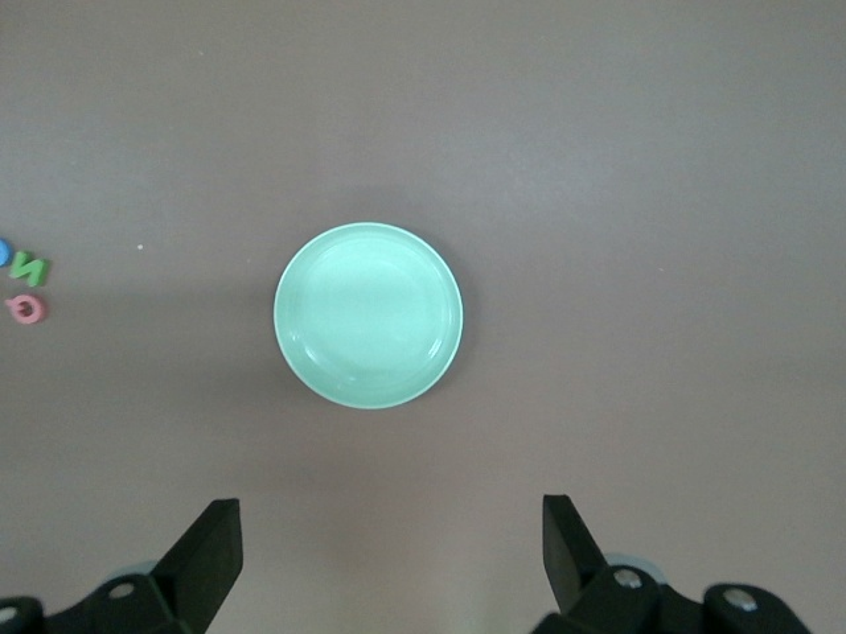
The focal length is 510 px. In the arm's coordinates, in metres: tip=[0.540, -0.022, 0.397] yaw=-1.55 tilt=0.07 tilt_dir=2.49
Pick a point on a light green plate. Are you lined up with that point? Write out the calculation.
Light green plate: at (368, 316)
Where the gripper would land: (428, 312)
Gap right in the image ≈ -0.065 m
Gap up in the image ≈ -0.004 m
Image right, in the arm's axes = (cos(yaw), sin(yaw)) = (cos(-1.55), sin(-1.55)) = (0.021, -1.000)
Image up, in the arm's axes = (-sin(yaw), cos(yaw)) = (1.000, 0.021)
Move = gap right · image right + gap up · image up = -0.065 · (0.021, -1.000) + (-0.004) · (1.000, 0.021) = (-0.005, 0.065) m
Target = tip + move = (0.540, -0.022) + (-0.005, 0.065) = (0.535, 0.043) m
Distance to move = √((-0.005)² + 0.065²) = 0.065 m
Lined up (within 0.02 m)? 0.065 ≥ 0.02, so no
